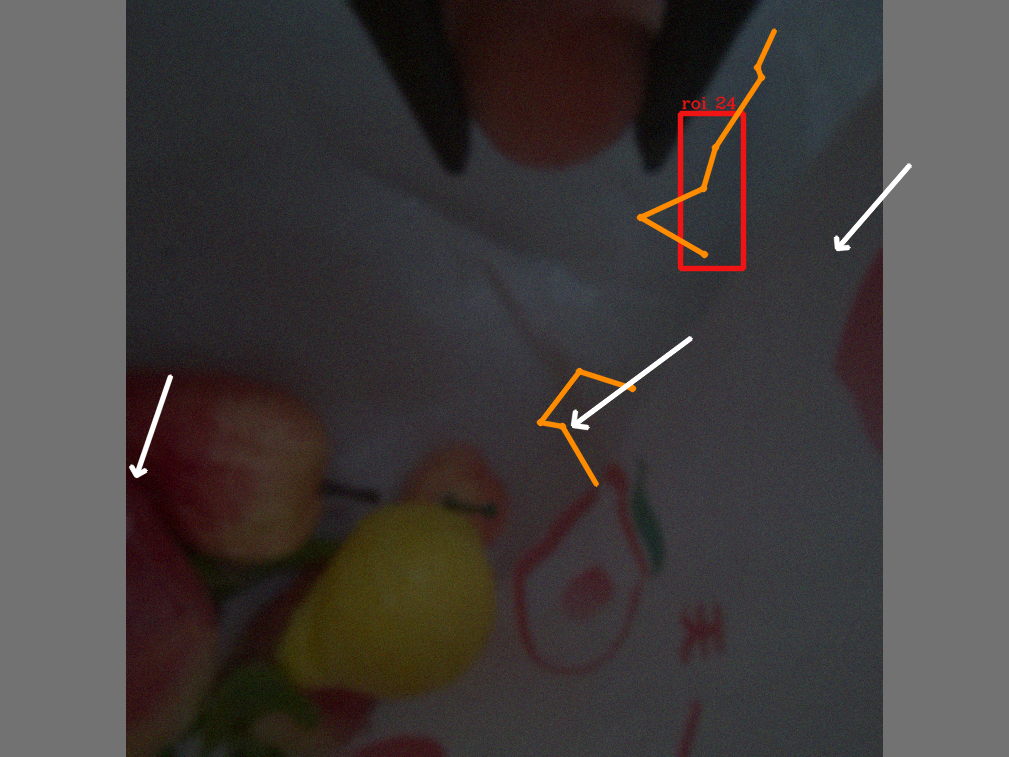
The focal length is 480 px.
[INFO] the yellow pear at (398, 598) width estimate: 2 in
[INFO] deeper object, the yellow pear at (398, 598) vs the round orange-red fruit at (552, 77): the yellow pear
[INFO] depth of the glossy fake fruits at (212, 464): 5 in
